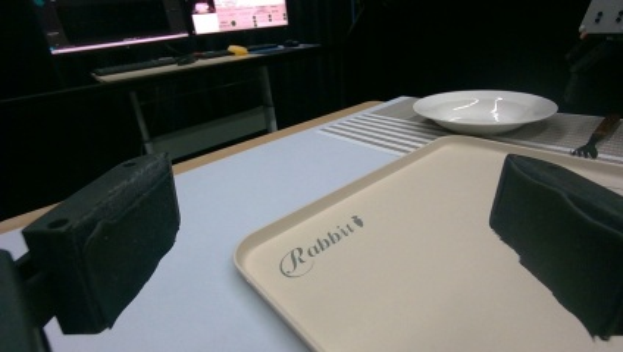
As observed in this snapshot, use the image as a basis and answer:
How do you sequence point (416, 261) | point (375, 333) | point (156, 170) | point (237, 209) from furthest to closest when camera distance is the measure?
point (237, 209) → point (416, 261) → point (375, 333) → point (156, 170)

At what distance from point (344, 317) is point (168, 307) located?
13.8cm

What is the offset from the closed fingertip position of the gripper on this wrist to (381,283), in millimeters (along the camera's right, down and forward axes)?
(44, 77, 131)

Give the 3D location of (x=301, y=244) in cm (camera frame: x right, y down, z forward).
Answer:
(-0.8, 6.5, 29.8)

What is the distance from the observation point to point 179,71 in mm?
1246

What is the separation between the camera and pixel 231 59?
4.550ft

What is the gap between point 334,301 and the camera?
234 millimetres

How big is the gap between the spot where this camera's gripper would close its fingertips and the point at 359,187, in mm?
267

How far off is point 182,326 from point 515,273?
0.250 meters

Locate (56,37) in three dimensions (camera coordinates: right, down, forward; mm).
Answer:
(-1052, -574, 1310)

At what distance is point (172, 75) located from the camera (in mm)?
1228

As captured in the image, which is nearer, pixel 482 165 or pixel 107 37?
pixel 482 165

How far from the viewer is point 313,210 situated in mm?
338

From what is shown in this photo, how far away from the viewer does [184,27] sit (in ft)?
5.060

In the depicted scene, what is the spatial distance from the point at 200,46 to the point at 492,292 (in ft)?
5.698

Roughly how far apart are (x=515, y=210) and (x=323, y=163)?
38.8cm

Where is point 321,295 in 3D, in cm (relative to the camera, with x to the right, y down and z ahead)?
(0.8, 9.1, 24.0)

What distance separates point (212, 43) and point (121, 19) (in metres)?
0.414

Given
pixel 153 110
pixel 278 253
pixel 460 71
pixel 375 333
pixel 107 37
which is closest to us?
pixel 375 333

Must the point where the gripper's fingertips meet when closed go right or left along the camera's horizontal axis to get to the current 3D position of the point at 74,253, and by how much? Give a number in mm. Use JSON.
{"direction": "left", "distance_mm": 53}

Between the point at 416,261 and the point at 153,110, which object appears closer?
the point at 416,261

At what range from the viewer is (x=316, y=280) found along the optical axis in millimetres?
254

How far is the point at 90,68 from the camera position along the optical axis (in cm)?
140.4

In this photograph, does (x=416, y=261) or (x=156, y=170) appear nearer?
(x=156, y=170)

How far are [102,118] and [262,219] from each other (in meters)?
1.528

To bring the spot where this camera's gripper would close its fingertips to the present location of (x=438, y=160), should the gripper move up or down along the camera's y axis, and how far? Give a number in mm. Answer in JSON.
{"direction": "up", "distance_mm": 27}

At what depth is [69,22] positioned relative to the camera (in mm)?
1318
